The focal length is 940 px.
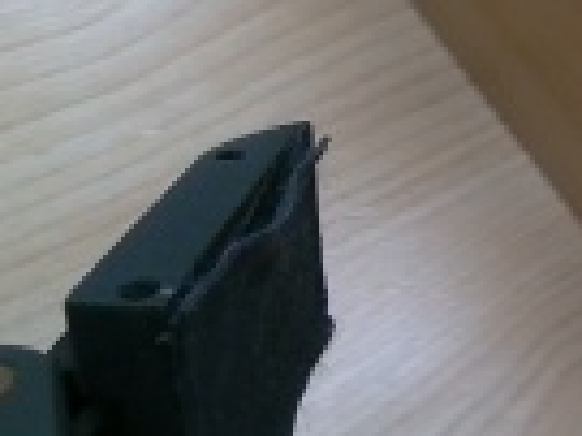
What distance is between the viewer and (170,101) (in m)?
0.204

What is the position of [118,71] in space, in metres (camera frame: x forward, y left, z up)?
(0.208, 0.034, 0.031)

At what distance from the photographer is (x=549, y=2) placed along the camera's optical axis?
6.47 inches

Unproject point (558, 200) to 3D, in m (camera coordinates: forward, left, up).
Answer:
(0.188, -0.055, 0.003)

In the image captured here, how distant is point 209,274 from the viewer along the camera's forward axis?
7.8cm

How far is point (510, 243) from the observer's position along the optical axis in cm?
18.4

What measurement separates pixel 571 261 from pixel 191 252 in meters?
0.120

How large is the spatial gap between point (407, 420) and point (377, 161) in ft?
0.181

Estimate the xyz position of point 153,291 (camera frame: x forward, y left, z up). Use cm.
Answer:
(7.5, 1.0, -0.5)

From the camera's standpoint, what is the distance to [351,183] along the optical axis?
0.192 metres

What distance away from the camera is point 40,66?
0.208 metres

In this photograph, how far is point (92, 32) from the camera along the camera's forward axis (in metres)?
0.214

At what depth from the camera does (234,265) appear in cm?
8.0

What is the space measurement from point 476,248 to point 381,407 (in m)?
0.037

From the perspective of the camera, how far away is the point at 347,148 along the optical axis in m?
0.197
